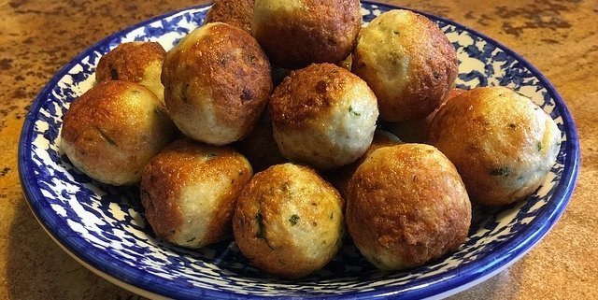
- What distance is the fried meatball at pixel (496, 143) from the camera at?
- 32.0 cm
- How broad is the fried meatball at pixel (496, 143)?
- 4.6 cm
